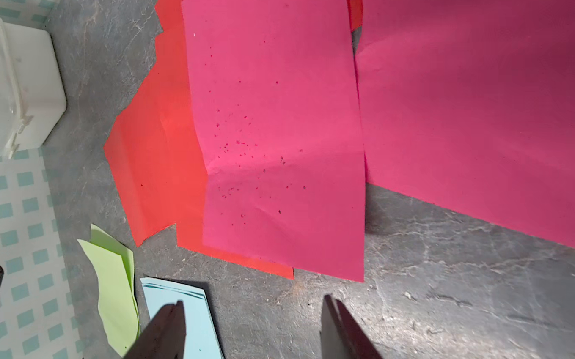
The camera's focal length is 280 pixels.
how far is the surface at 1,192 from the surface at 517,275 in real life
Give it in centimeters. Just the number.

86.7

The surface at 85,263 — depth? Give it in centimeters. Just the number.

52.7

From this vantage point, how far off is the surface at 484,108? Give it in centimeters. Just the number.

14.4

How far is the surface at 196,119 to the surface at 484,108? Give it in centimeters. Just the number.

20.7

depth from camera for the surface at 1,192
Give it in centimeters. Just the number.

56.5

Where along the depth axis is the surface at 517,275, counting from the camera? Give it in centimeters. Just the number.

15.3

What is the depth value of the surface at 196,119? Give it in centimeters. Just the number.

25.2

Which object has the greater depth, the surface at 234,232 or the surface at 564,134?

surface at 234,232

